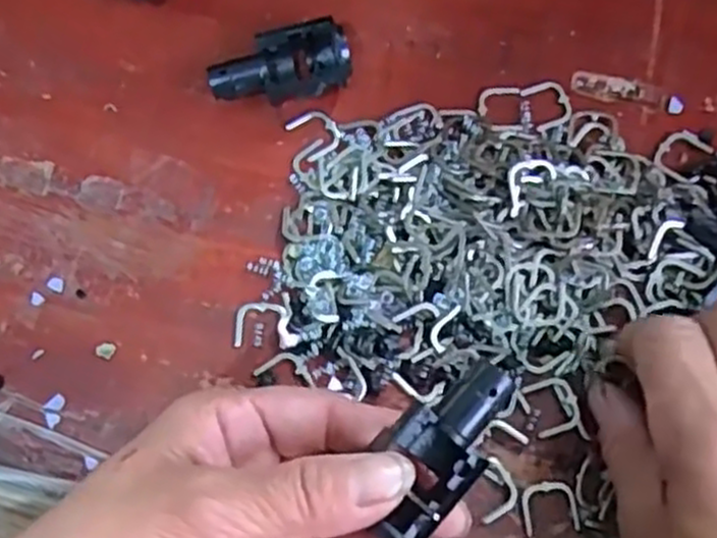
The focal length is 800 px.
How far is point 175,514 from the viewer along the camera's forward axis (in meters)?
0.185

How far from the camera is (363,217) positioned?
296 millimetres

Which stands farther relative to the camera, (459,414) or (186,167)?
(186,167)

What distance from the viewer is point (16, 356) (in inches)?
11.15

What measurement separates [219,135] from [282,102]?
1.10 inches

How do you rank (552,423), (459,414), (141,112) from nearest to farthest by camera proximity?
(459,414), (552,423), (141,112)

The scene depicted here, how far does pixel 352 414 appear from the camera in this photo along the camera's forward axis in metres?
0.228

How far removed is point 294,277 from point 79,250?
0.082 meters

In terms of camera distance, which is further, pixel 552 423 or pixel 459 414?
pixel 552 423

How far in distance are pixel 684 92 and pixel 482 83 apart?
0.079m

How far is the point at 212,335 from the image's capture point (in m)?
0.289

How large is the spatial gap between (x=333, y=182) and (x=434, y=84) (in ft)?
0.193

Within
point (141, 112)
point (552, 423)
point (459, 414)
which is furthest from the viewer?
point (141, 112)

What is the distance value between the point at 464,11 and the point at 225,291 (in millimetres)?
151

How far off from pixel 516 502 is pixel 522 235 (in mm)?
93

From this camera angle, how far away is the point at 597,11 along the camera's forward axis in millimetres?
332

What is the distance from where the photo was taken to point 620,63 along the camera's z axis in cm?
32.5

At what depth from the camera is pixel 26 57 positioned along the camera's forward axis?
0.317 m

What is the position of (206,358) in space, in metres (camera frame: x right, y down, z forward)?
(-0.055, 0.032, 0.287)

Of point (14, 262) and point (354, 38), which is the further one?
point (354, 38)

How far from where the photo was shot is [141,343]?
0.942 feet

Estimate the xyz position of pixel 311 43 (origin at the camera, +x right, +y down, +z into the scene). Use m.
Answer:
(-0.018, -0.087, 0.308)

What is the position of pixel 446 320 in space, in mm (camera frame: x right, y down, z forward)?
(31, 18, 284)
